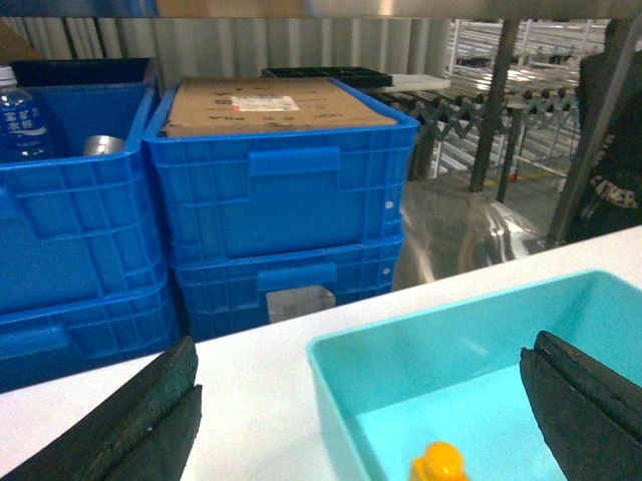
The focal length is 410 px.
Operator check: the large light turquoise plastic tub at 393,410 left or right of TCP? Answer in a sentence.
Aligning the TCP with the large light turquoise plastic tub at 393,410 requires a shift to the right.
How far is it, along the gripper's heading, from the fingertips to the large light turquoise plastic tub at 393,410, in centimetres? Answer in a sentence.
The approach depth from the fingertips to the large light turquoise plastic tub at 393,410 is about 17.4cm.
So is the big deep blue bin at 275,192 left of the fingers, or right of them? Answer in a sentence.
To bring the tool in line with the big deep blue bin at 275,192, nudge it left.
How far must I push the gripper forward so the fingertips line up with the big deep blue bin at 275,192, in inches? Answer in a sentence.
Depth-wise, along the approach, the big deep blue bin at 275,192 lies in front of the fingers by 14.8in.
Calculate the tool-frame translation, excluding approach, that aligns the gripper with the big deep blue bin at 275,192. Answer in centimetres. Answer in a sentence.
Aligning the claw with the big deep blue bin at 275,192 in the gripper's own frame takes 7.1cm left and 11.6cm down.
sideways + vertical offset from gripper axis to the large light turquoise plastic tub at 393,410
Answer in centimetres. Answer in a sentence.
The alignment correction needed for the large light turquoise plastic tub at 393,410 in the gripper's own frame is 5.2cm right and 25.1cm down.
